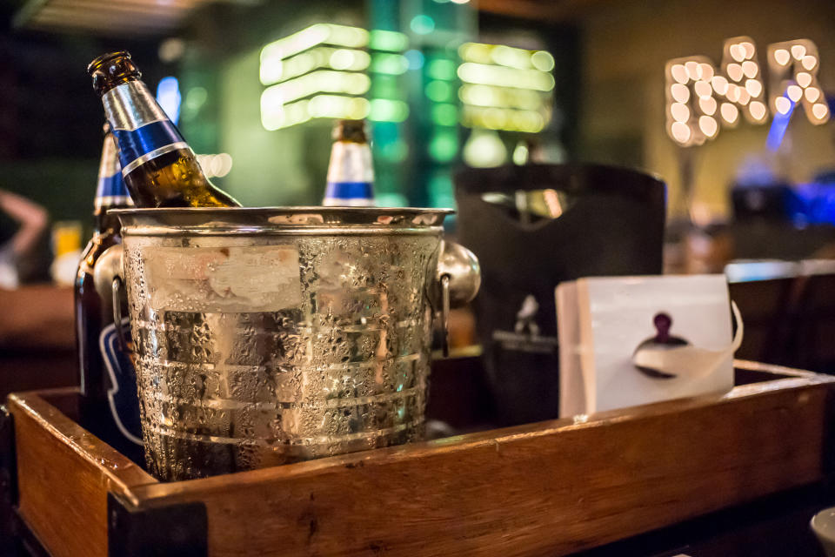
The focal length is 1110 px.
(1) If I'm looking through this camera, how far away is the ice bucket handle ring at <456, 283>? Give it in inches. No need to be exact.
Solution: 26
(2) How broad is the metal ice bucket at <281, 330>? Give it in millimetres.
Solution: 184
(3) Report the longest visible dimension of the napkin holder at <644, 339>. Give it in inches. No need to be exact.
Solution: 5
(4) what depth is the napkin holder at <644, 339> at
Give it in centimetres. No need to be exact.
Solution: 75
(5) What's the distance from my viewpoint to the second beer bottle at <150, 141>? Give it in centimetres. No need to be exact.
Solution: 63
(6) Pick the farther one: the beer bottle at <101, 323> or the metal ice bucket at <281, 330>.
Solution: beer bottle
